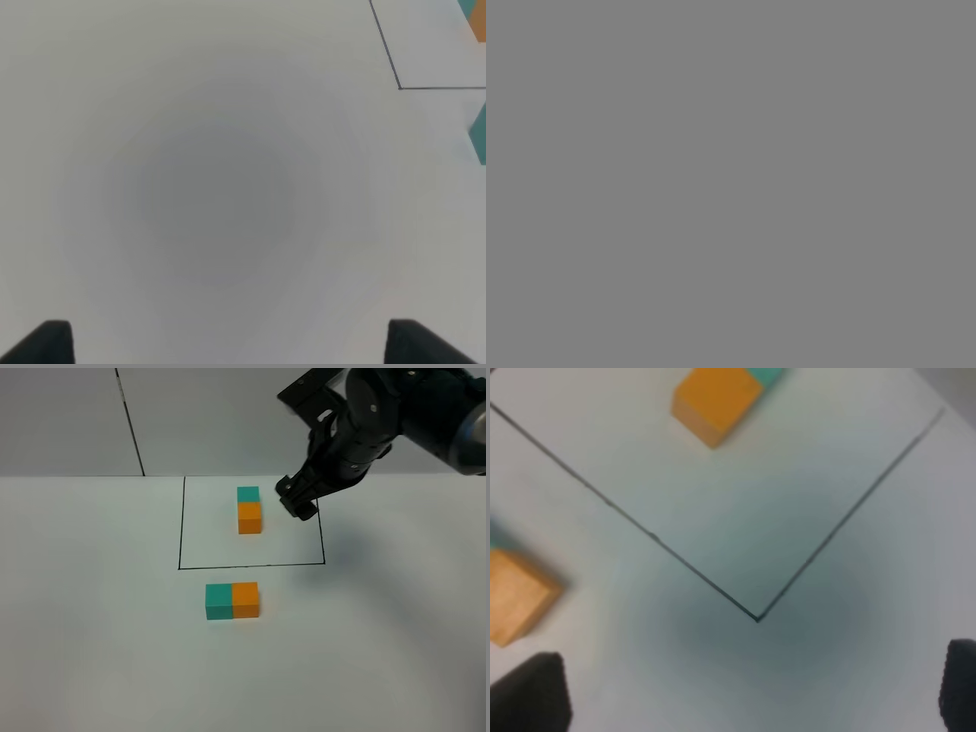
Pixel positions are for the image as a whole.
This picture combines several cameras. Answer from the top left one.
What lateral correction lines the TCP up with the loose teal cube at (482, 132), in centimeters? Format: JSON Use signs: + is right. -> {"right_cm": 25.6}
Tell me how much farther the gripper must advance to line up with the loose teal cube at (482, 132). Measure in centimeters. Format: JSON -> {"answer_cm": 30.5}
